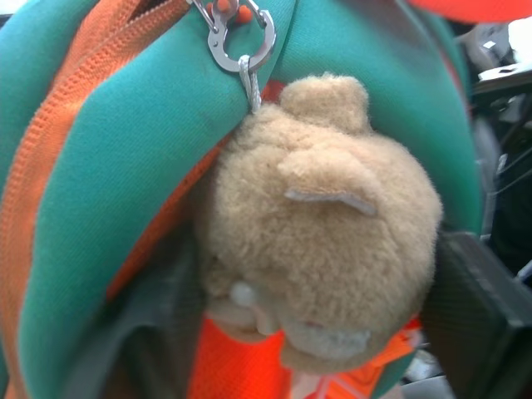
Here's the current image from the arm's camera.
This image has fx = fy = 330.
Operator: In a horizontally flipped copy of this photo, which side would the tan plush toy be on compared with the metal clip, right or left?
Robot: left
Operator: Between the claim that the metal clip is further left than the tan plush toy and the claim that the tan plush toy is further left than the metal clip, which is mistaken, the first claim or the second claim?
Robot: the second claim
Operator: If a scanner read this picture from top to bottom, which of the metal clip or the tan plush toy would get scanned last?
Robot: the tan plush toy
Operator: In top-left-origin pixel coordinates, would checking whether the y of the metal clip is below the y of the tan plush toy numerically return true?
Robot: yes
